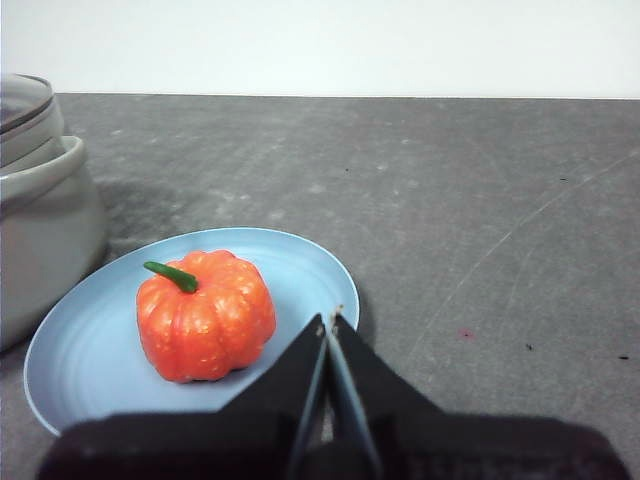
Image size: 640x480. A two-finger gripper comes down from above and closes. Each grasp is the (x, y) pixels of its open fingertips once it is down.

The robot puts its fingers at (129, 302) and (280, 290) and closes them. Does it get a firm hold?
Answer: Yes

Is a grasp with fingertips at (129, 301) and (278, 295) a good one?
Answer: Yes

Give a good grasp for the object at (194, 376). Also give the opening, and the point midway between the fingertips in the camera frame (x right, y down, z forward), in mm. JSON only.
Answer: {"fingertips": [[124, 335], [269, 269]], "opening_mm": 89, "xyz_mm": [-73, 36, 264]}

